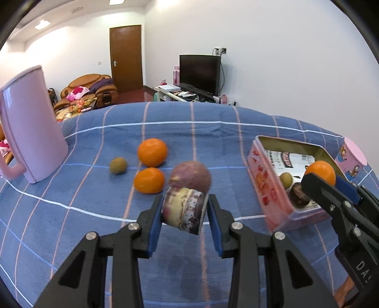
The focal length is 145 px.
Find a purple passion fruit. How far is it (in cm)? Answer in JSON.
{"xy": [190, 175], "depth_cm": 15.5}
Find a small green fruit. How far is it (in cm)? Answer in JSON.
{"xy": [118, 165], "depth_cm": 20.1}
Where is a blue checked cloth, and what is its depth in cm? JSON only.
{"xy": [71, 225], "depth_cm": 13.1}
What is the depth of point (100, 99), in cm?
243.5
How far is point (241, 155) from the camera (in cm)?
25.1
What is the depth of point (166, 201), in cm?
9.8
